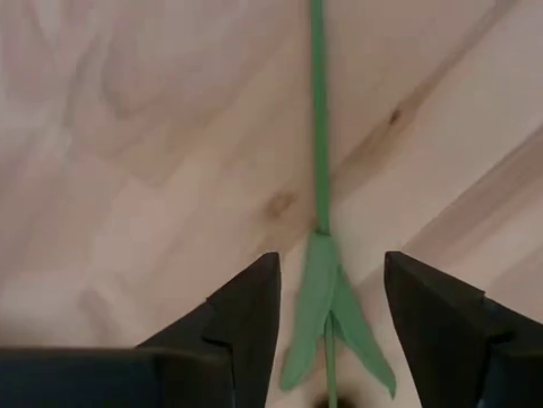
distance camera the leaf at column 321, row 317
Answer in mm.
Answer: 167
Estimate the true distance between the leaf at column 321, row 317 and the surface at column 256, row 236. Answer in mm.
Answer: 50
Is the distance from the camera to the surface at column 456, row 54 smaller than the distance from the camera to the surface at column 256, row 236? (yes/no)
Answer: Yes.
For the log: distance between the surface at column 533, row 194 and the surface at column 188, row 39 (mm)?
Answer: 147
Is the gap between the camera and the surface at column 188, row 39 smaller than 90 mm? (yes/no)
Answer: No.
